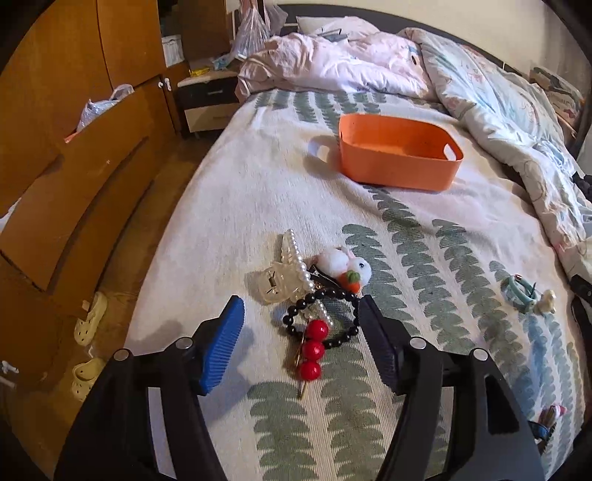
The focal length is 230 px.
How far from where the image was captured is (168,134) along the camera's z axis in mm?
1149

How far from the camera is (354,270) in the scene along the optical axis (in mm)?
206

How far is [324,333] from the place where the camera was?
17.9 centimetres

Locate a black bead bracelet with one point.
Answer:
(301, 304)

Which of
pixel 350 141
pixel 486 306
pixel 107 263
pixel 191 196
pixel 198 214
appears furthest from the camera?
pixel 107 263

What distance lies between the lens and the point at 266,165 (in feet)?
1.143

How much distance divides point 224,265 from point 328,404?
174 millimetres

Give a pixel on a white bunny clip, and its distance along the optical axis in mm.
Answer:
[346, 268], 207 mm

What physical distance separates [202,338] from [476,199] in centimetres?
42.5

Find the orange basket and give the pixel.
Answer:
[398, 154]

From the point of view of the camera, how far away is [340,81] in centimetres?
56.8

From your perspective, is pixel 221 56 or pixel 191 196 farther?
pixel 221 56

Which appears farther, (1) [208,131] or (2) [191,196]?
(1) [208,131]

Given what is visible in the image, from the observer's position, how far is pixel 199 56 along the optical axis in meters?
1.075

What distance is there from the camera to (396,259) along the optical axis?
0.252 m

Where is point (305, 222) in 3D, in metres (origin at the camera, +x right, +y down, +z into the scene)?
(0.010, -0.023, 0.276)

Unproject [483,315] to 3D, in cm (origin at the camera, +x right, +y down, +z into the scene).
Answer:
(21.3, 8.5, 18.6)

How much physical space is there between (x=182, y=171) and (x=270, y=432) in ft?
4.114

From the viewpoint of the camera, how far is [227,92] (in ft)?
3.435

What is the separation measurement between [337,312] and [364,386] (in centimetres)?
7.7

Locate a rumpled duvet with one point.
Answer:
[500, 111]

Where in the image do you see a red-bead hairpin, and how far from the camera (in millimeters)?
(313,350), 171 millimeters

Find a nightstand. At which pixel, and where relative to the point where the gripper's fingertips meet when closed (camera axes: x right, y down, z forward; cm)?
(209, 98), offset (-50.9, -86.9, 94.5)
